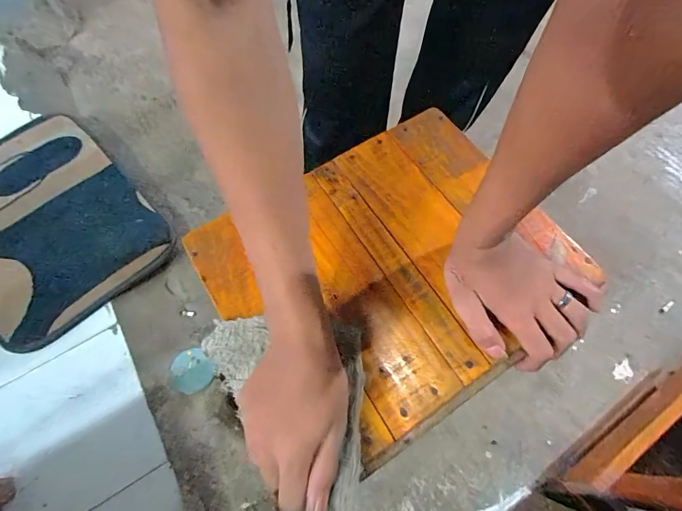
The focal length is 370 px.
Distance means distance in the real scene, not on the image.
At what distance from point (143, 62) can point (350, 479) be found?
1.323 meters

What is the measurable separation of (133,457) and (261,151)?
704 mm

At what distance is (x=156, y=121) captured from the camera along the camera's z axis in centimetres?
106.7

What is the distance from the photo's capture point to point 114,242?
0.852 meters

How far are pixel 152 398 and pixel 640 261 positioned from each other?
1.114 metres

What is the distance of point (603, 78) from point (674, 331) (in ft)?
2.908

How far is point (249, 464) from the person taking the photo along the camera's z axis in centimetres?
66.5

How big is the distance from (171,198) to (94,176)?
20.2 cm

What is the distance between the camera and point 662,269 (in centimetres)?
85.4

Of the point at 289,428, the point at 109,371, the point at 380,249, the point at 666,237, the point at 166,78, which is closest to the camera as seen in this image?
the point at 289,428

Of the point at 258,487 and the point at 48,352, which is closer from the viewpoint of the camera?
the point at 258,487

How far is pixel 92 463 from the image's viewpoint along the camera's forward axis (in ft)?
2.213

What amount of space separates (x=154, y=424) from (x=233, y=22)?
0.730 m

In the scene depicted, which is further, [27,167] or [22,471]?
[27,167]

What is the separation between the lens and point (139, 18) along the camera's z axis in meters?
1.305

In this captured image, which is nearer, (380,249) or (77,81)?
(380,249)

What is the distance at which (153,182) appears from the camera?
0.956m

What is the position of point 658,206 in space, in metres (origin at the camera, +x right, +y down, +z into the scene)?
(0.810, -0.124, 0.947)

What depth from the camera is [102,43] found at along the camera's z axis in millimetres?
1248

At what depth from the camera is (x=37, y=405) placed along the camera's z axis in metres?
0.715

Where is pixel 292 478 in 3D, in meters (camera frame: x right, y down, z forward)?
(-0.034, 0.156, 0.261)

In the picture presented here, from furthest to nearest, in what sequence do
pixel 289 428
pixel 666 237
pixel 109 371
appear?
pixel 666 237 > pixel 109 371 > pixel 289 428

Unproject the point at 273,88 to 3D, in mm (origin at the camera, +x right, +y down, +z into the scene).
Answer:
(-44, -108, 241)
